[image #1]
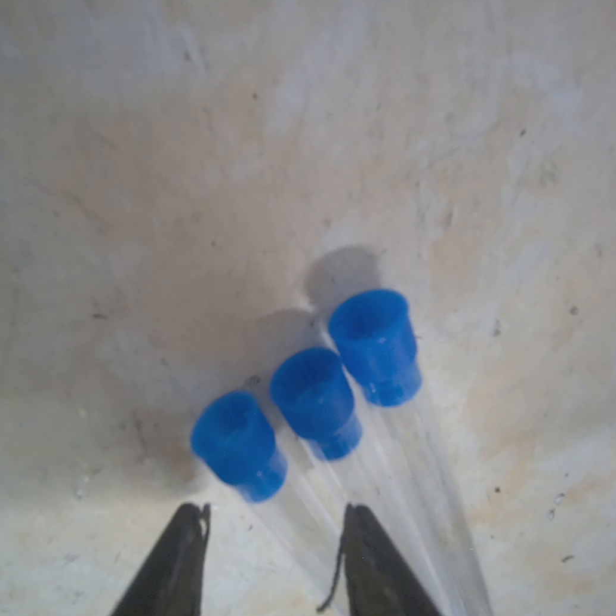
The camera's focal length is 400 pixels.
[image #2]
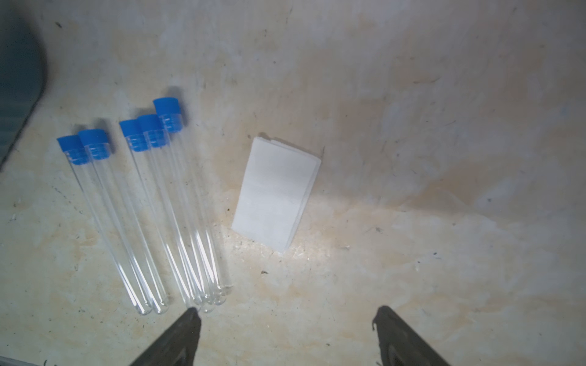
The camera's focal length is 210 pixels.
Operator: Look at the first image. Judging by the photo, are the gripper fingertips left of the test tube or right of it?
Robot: left
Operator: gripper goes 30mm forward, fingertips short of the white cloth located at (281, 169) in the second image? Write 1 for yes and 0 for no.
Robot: 1
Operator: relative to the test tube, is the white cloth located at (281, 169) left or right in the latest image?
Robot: right
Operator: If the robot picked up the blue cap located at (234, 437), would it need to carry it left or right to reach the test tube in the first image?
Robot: right
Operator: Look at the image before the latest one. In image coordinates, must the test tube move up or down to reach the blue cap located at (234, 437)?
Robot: down
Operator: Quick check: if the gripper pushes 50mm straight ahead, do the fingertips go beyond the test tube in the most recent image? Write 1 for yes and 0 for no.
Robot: 0
